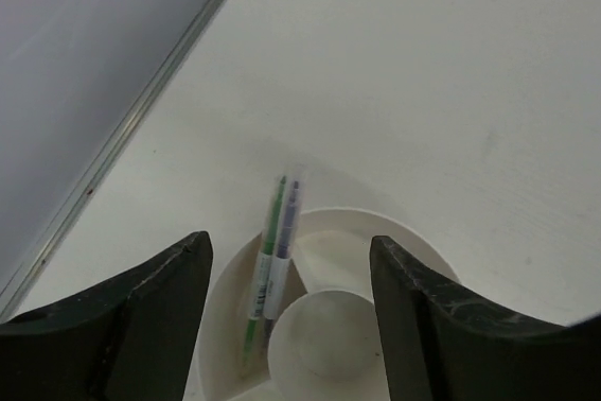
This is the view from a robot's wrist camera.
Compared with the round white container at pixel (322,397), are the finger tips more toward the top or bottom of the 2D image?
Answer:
The finger tips are nearer the top of the 2D image than the round white container at pixel (322,397).
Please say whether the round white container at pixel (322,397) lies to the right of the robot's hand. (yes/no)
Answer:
Yes.
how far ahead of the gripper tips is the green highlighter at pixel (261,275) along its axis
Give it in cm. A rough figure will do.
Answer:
3 cm.
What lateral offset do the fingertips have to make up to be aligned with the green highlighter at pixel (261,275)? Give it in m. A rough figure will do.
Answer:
Looks like 0.02 m to the left.
